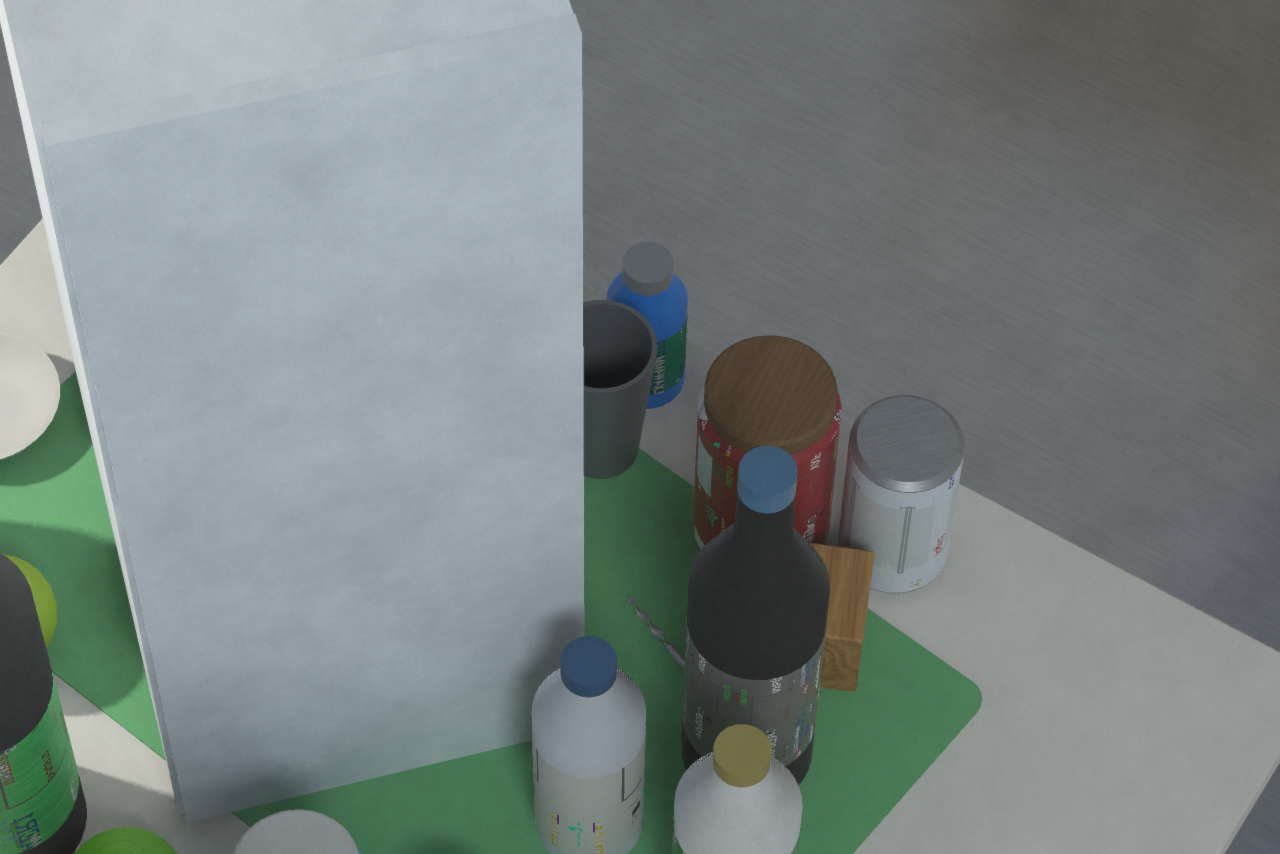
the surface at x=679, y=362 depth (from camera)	2.20 m
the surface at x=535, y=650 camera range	2.00 m
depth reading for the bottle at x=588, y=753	1.94 m
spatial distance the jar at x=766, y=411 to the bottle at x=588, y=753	0.23 m
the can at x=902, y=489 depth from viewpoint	2.05 m
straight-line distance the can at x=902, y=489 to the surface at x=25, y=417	0.55 m
